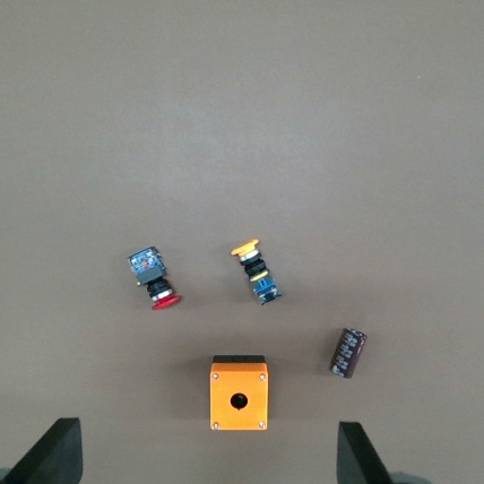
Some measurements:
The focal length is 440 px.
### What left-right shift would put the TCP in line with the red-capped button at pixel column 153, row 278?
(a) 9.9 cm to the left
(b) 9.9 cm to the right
(a) 9.9 cm to the left

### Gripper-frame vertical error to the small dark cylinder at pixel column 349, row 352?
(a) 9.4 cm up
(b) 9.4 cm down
(b) 9.4 cm down

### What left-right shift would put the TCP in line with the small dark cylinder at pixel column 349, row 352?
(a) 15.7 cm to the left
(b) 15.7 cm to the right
(b) 15.7 cm to the right

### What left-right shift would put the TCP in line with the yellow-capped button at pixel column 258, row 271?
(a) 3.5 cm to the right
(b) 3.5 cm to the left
(a) 3.5 cm to the right

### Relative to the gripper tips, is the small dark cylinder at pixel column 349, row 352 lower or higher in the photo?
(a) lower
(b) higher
(b) higher

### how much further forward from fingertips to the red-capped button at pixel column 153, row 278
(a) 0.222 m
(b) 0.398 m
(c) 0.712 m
(b) 0.398 m

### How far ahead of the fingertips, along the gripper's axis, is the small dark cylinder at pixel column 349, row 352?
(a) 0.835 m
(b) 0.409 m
(b) 0.409 m

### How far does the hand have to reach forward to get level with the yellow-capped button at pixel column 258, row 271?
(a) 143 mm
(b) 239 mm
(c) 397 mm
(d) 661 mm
(c) 397 mm

